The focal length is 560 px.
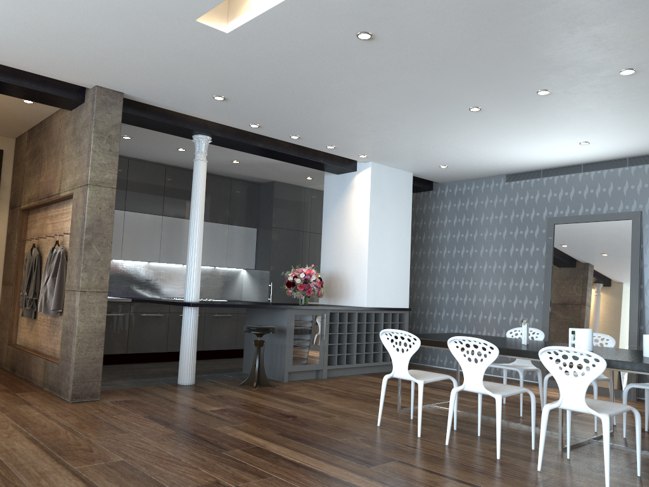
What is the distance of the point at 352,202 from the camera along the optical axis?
8.20m

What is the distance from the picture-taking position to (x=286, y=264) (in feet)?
32.0

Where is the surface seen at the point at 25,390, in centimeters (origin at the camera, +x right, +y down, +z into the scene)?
(-302, 148, 566)

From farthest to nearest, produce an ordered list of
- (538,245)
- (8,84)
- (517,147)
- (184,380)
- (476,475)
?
(538,245), (517,147), (184,380), (8,84), (476,475)

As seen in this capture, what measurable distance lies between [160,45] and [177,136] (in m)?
2.74

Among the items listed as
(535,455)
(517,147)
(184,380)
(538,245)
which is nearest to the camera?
(535,455)

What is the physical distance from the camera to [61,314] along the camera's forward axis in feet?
19.2

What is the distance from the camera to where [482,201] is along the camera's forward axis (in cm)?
868

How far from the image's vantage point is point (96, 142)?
17.7 feet

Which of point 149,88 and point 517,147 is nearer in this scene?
point 149,88

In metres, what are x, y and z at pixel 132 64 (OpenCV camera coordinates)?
(-1.66, -1.55, 4.85)

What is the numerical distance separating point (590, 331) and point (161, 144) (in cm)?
564

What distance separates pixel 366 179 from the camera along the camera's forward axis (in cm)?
804

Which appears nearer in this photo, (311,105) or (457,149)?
(311,105)

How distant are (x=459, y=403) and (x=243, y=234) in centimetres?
502

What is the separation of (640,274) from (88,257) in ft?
20.8

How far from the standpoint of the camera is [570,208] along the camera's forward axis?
7.65 m

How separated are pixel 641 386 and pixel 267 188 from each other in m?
6.63

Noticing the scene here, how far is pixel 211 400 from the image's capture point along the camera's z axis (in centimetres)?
556

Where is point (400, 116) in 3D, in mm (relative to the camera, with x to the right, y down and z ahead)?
(799, -1341, 5931)

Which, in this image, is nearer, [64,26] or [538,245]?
[64,26]

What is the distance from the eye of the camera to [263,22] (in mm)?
3990

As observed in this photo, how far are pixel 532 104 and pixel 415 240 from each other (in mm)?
4402
